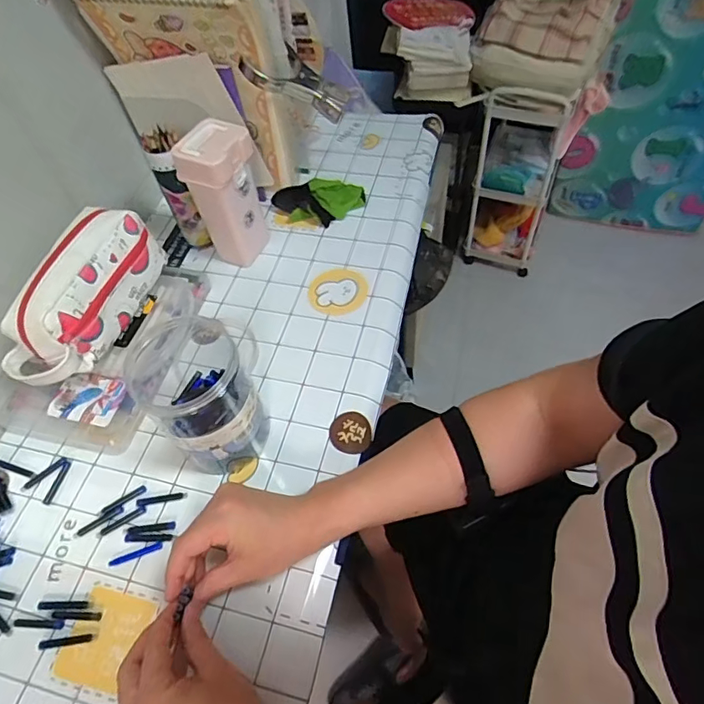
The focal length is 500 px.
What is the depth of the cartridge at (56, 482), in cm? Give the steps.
Opposite edges: (68, 459), (46, 505)
Actual size ≈ 5.4 cm
Apparent size = √((68 − 46)² + (505 − 459)²) = 51 px
Distance = focal length × actual size ÷ apparent size = 500 × 5.4 ÷ 51 = 52.9 cm
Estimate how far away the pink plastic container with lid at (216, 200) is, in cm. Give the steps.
Opposite edges: (205, 119), (244, 267)
Actual size ≈ 19.8 cm
Apparent size = √((244 − 205)² + (267 − 119)²) = 153 px
Distance = focal length × actual size ÷ apparent size = 500 × 19.8 ÷ 153 = 64.7 cm
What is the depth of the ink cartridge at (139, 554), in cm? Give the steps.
Opposite edges: (108, 565), (163, 543)
Actual size ≈ 5.8 cm
Apparent size = √((163 − 108)² + (565 − 543)²) = 59 px
Distance = focal length × actual size ÷ apparent size = 500 × 5.8 ÷ 59 = 49.2 cm
